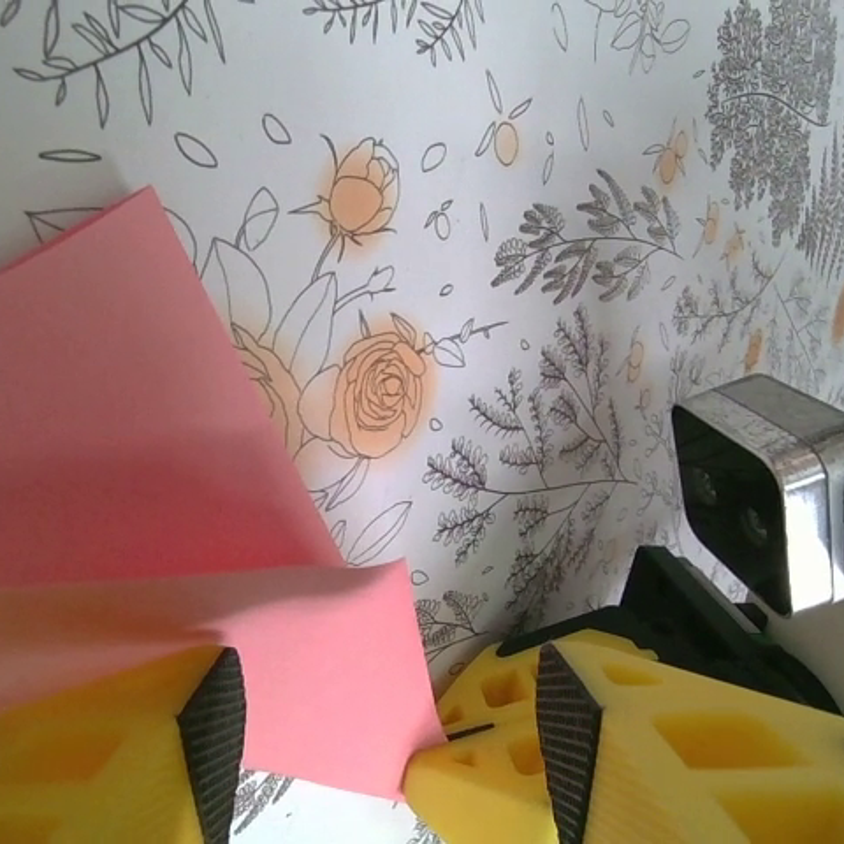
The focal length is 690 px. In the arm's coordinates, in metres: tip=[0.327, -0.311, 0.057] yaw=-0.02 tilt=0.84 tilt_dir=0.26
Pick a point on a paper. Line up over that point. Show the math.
Paper: at (64, 426)
Where the gripper would land: (263, 606)
Error right in the picture ≈ -0.024 m
Error up in the picture ≈ 0.034 m
Picture right, in the arm's axes = (cos(yaw), sin(yaw)) = (cos(-0.02), sin(-0.02)) = (1.000, -0.020)
Picture up, in the arm's axes = (-sin(yaw), cos(yaw)) = (0.020, 1.000)
Move = error right × picture right + error up × picture up = -0.024 × (1.000, -0.020) + 0.034 × (0.020, 1.000) = (-0.023, 0.034) m
New position = tip + move = (0.327, -0.311) + (-0.023, 0.034) = (0.304, -0.277) m
Distance to move = √((-0.023)² + 0.034²) = 0.041 m
Lined up before moving (within 0.02 m)? 0.041 ≥ 0.02, so no
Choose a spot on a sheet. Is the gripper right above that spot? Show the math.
Sheet: at (760, 113)
Where the gripper would land: (263, 606)
Error right in the picture ≈ 0.252 m
Error up in the picture ≈ 0.106 m
Picture right, in the arm's axes = (cos(yaw), sin(yaw)) = (cos(-0.02), sin(-0.02)) = (1.000, -0.020)
Picture up, in the arm's axes = (-sin(yaw), cos(yaw)) = (0.020, 1.000)
Move = error right × picture right + error up × picture up = 0.252 × (1.000, -0.020) + 0.106 × (0.020, 1.000) = (0.254, 0.101) m
New position = tip + move = (0.327, -0.311) + (0.254, 0.101) = (0.581, -0.210) m
Distance to move = √(0.254² + 0.101²) = 0.273 m
Lined up (within 0.02 m)? 0.273 ≥ 0.02, so no
